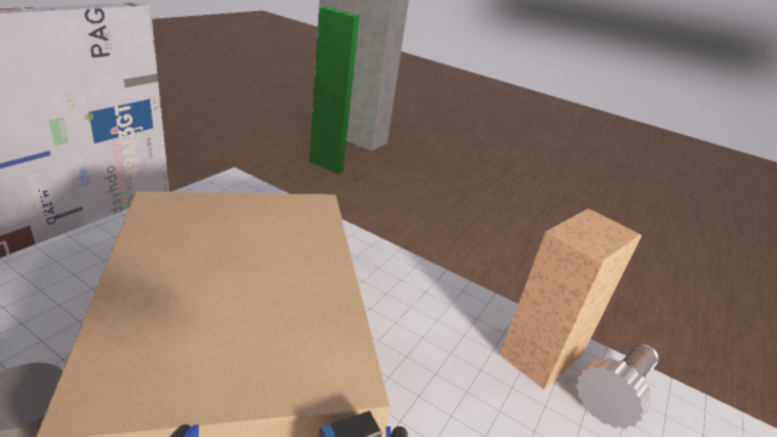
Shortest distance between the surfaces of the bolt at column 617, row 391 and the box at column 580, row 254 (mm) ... 15
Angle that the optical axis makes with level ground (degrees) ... 31
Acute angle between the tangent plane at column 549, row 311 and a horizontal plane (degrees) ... 90
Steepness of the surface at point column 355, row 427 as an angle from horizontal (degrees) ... 0
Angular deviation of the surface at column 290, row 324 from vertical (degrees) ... 90
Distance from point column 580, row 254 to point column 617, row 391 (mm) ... 105
